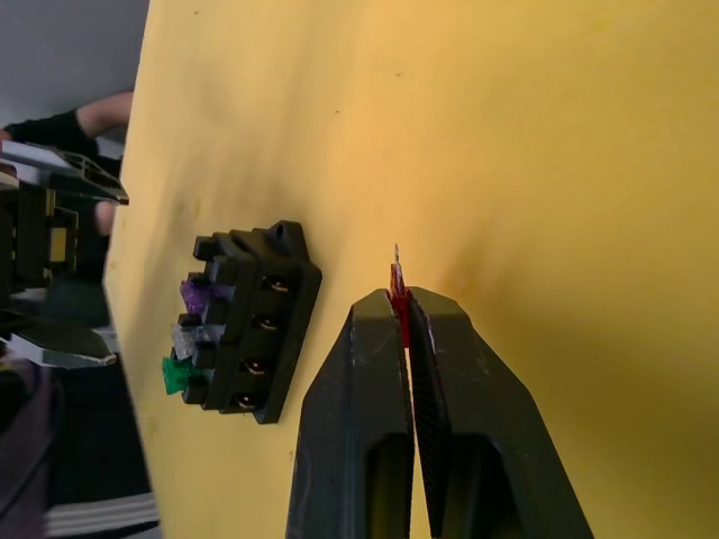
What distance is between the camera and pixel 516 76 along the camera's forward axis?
10.1 centimetres

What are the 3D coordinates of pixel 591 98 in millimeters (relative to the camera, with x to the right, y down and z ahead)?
(46, -34, 87)

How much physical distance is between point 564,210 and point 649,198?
1.5cm

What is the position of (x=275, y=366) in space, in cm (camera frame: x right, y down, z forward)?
(-3.1, 3.6, 16.3)

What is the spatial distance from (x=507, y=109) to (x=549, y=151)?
0.64 inches

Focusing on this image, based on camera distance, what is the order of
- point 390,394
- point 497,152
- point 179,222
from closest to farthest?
point 390,394
point 497,152
point 179,222

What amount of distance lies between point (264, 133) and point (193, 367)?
0.111 m

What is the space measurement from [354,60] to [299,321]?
0.095 metres

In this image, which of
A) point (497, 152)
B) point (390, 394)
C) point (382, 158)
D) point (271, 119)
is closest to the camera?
point (390, 394)

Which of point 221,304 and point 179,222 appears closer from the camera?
point 221,304

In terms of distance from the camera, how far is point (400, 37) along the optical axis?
0.440 ft

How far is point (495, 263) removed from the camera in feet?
0.327

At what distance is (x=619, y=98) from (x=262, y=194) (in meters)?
0.152

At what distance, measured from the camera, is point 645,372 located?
0.075 meters

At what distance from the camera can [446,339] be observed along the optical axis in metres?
0.075

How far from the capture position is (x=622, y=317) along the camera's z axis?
79mm

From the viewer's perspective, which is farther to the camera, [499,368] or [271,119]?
[271,119]

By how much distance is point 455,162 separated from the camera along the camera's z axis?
113 millimetres

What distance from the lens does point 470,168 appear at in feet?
0.357

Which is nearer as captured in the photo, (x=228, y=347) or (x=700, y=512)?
(x=700, y=512)

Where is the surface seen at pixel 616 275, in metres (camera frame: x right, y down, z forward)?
(0.047, 0.001, 0.080)

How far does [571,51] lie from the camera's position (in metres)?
0.091
